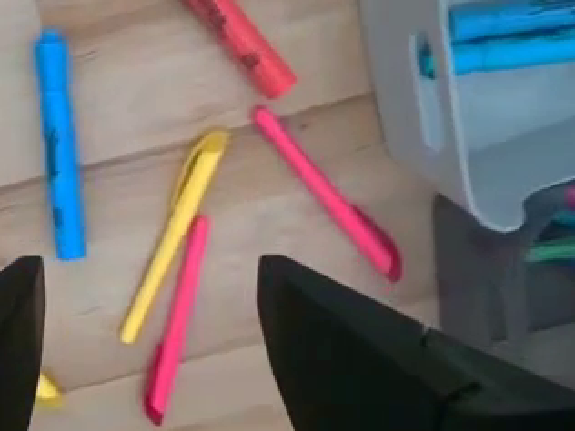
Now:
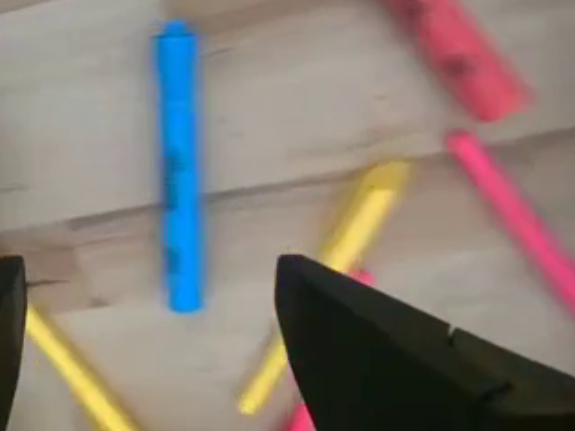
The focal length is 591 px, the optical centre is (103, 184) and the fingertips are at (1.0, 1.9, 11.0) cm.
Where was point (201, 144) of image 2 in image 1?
[76, 126]
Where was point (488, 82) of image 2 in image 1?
[271, 72]
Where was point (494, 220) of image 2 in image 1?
[289, 172]
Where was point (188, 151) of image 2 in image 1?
[65, 130]
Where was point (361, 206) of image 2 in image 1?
[197, 167]
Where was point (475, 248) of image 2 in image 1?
[279, 193]
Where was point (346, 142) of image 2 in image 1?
[182, 119]
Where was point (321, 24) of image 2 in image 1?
[157, 31]
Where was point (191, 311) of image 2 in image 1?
[75, 259]
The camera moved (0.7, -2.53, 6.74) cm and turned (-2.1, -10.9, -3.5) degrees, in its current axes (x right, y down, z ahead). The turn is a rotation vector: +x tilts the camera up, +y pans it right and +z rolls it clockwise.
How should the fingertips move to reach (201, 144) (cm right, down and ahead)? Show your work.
Match in image 1: (76, 126)
Lens distortion: small
Without the rotation = (76, 126) rotated by (2.1, 10.9, 3.5) degrees = (193, 105)
Parallax in y = 105 - 144 = -39 px
Pixels from centre = 105 - 184 = -79 px
Depth = (focal length × move down - pixels from centre × move ahead) / parallax = (591 × (-2.53) - (-79) × 6.74) / (-39) = (-1495.23 - (-532.46)) / (-39) = -962.77 / (-39) = 24.7 cm
Right of the camera = (x - centre x) × depth / focal length = (201 - 103) × 24.7 / 591 = 4.1 cm
Down from the camera = (y - centre y) × depth / focal length = (144 - 184) × 24.7 / 591 = -1.7 cm
Offset = (right, down, depth) - fingertips = (4.1, -1.7, 24.7) - (1.0, 1.9, 11.0) = (3.1, -3.6, 13.7) cm
Between the fingers? no
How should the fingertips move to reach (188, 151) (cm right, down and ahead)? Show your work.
Match in image 1: (65, 130)
Lens distortion: small
Without the rotation = (65, 130) rotated by (2.1, 10.9, 3.5) degrees = (182, 109)
Parallax in y = 109 - 151 = -42 px
Pixels from centre = 109 - 184 = -75 px
Depth = (focal length × move down - pixels from centre × move ahead) / parallax = (591 × (-2.53) - (-75) × 6.74) / (-42) = (-1495.23 - (-505.5)) / (-42) = -989.73 / (-42) = 23.6 cm
Right of the camera = (x - centre x) × depth / focal length = (188 - 103) × 23.6 / 591 = 3.4 cm
Down from the camera = (y - centre y) × depth / focal length = (151 - 184) × 23.6 / 591 = -1.3 cm
Offset = (right, down, depth) - fingertips = (3.4, -1.3, 23.6) - (1.0, 1.9, 11.0) = (2.4, -3.2, 12.6) cm
Between the fingers? no
